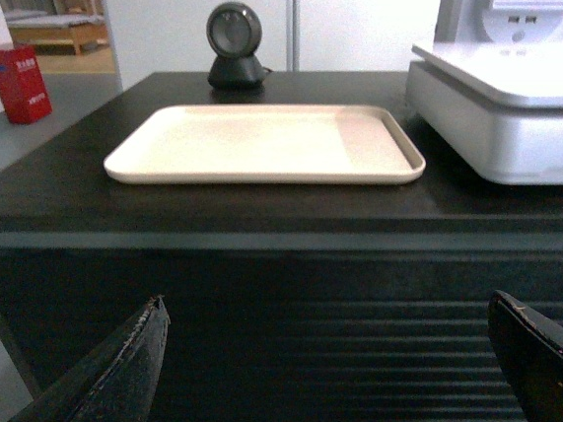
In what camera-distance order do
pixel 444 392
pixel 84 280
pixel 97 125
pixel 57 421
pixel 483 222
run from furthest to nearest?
pixel 97 125 → pixel 444 392 → pixel 84 280 → pixel 483 222 → pixel 57 421

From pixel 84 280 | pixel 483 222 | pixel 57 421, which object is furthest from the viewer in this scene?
pixel 84 280

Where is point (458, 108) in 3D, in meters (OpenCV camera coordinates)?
(0.171, -0.098, 0.379)

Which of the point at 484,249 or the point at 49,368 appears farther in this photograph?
the point at 49,368

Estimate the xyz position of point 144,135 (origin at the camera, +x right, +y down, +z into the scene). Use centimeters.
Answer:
(-16.3, -9.0, 47.8)

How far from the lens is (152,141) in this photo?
47.7cm

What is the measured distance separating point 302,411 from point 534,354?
38.7 centimetres

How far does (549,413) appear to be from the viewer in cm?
7.7

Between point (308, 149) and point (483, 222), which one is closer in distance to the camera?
point (483, 222)

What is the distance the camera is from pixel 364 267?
0.34 metres

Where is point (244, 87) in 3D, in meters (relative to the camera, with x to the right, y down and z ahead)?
(-0.065, -0.217, 0.703)

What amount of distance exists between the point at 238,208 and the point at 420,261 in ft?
0.53

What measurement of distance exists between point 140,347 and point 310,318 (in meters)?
0.29

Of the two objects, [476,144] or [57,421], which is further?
[476,144]

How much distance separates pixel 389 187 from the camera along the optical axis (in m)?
0.36

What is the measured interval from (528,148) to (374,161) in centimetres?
14.3

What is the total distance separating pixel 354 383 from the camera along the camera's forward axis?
39.9 cm

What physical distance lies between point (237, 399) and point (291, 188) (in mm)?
230

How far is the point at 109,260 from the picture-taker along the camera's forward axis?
347mm

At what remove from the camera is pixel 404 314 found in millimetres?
357

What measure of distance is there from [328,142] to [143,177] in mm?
211

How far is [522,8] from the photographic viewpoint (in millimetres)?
557

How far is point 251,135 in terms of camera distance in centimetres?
49.3
